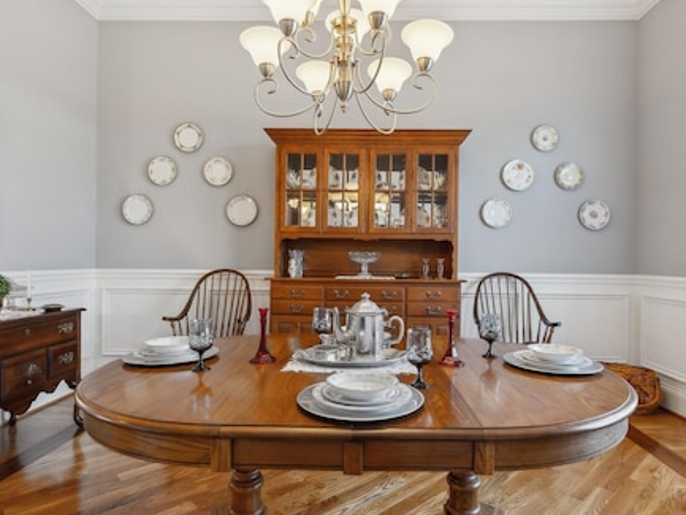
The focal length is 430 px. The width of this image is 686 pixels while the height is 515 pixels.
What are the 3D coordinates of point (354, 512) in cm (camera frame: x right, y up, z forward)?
(5, -109, 181)

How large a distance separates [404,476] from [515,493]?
524 millimetres

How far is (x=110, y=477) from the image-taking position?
217 cm

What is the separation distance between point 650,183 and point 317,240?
273 cm

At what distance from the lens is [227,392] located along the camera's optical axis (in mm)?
1222

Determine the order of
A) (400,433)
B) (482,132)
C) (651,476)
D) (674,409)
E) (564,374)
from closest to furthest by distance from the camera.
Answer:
(400,433) < (564,374) < (651,476) < (674,409) < (482,132)

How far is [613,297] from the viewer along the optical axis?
11.6 ft

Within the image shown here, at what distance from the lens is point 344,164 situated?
334 centimetres

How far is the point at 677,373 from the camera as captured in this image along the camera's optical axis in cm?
298

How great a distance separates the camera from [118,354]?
150 inches

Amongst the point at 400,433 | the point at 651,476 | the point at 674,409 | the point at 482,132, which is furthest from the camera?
the point at 482,132

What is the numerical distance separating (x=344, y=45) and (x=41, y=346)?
2.30 m

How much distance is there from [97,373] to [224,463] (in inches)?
27.2

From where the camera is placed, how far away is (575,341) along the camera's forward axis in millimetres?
3544

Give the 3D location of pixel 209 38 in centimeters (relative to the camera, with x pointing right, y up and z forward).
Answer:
(-112, 186, 384)

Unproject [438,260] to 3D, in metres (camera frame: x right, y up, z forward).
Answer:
(0.79, -0.03, 3.52)

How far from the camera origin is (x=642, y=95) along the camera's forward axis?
350 cm

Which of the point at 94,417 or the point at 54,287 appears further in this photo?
the point at 54,287

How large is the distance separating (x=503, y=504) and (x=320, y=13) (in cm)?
382

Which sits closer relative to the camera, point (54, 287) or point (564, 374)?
point (564, 374)

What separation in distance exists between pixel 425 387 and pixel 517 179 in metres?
2.88

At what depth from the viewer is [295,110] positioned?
151 inches

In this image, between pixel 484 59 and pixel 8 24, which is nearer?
pixel 8 24
